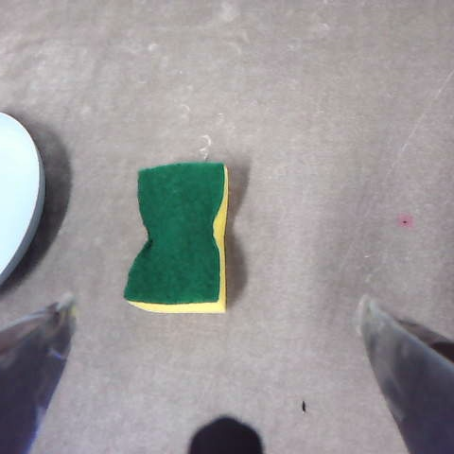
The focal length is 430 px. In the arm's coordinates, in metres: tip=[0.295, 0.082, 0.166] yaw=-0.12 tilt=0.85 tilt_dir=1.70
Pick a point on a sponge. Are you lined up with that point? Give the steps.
Sponge: pixel (212, 306)
Going straight down, the gripper lands at: (282, 368)
Gap right in the image ≈ -0.041 m
Gap up in the image ≈ 0.036 m
Image right, in the arm's axes = (cos(yaw), sin(yaw)) = (cos(-0.12), sin(-0.12)) = (0.993, -0.120)
Image up, in the arm's axes = (-sin(yaw), cos(yaw)) = (0.120, 0.993)
Move = gap right × image right + gap up × image up = -0.041 × (0.993, -0.120) + 0.036 × (0.120, 0.993) = (-0.036, 0.041) m
Target = tip + move = (0.295, 0.082) + (-0.036, 0.041) = (0.259, 0.123) m
Distance to move = √((-0.036)² + 0.041²) = 0.055 m
Lined up (within 0.02 m)? 0.055 ≥ 0.02, so no
